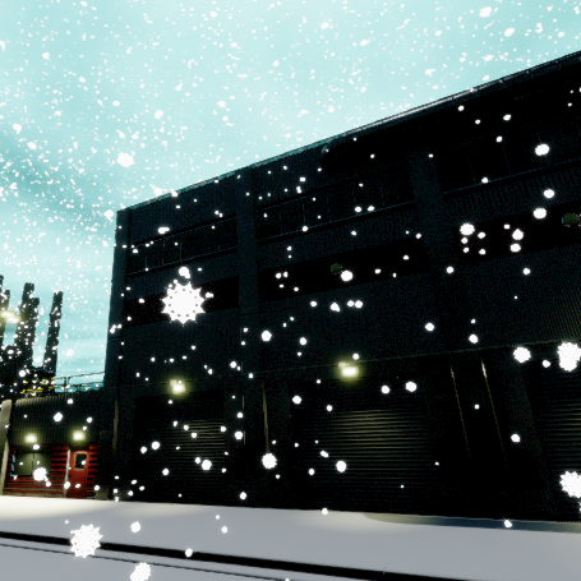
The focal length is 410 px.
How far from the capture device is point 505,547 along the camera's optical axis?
34.2ft

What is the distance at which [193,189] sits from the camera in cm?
2129

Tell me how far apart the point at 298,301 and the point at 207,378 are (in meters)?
5.21

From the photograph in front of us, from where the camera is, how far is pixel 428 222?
15.9 metres

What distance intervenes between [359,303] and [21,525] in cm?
1515

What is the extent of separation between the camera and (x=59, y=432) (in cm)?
2079

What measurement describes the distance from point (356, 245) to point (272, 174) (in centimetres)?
581

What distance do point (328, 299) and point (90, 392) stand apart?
44.1 ft

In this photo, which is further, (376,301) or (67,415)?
(67,415)

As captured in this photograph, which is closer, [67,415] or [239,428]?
[239,428]

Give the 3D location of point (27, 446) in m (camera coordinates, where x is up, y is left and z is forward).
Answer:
(-8.42, 14.34, 21.52)

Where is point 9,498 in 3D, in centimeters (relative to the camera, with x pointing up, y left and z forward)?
(-1042, 1418, 2001)

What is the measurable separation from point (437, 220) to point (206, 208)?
11103 millimetres

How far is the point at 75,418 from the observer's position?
20.6 metres

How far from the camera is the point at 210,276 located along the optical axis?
63.9 feet

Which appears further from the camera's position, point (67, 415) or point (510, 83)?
point (67, 415)

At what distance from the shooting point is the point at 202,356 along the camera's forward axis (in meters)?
18.5

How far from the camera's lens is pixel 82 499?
61.9 ft

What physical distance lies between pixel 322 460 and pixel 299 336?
4662 mm

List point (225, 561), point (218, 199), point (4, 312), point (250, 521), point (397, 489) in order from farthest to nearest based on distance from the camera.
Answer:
point (4, 312), point (218, 199), point (397, 489), point (250, 521), point (225, 561)

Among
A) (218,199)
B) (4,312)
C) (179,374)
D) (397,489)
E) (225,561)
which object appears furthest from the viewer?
(4,312)

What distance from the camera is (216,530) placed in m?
12.7

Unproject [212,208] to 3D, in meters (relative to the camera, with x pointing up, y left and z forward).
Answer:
(4.22, 4.07, 20.44)
